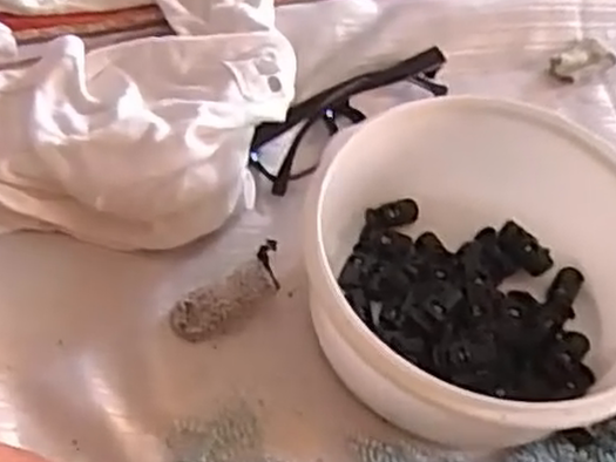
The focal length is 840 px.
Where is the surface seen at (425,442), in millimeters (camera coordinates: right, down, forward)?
(53, 97, 396)

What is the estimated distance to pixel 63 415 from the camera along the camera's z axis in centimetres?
38.2

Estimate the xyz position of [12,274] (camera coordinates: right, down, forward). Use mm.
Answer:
(-155, 23, 422)

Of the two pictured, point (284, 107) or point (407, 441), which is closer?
point (407, 441)

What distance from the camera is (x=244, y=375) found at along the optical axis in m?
0.409

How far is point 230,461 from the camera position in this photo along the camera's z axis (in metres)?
0.377

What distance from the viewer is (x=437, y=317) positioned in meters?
0.408

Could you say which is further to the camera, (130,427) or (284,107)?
(284,107)

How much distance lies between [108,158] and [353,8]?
8.47 inches

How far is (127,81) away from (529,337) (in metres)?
0.252

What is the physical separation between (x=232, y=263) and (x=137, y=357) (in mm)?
69

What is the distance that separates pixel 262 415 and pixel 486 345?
0.108 metres

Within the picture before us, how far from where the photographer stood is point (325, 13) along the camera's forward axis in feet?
1.791

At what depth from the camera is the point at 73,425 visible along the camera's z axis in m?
0.380

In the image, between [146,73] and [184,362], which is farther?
[146,73]

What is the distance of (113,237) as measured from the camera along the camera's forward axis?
432mm

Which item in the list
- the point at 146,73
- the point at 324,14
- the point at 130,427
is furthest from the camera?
the point at 324,14

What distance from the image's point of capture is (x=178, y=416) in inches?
15.32

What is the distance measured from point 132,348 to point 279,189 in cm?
12.4

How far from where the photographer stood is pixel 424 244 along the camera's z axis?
450 millimetres

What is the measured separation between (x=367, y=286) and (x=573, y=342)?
9.8 cm

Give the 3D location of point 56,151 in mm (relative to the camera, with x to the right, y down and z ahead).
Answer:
(-129, -41, 416)

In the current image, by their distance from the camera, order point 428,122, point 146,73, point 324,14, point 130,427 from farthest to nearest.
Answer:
point 324,14 → point 146,73 → point 428,122 → point 130,427
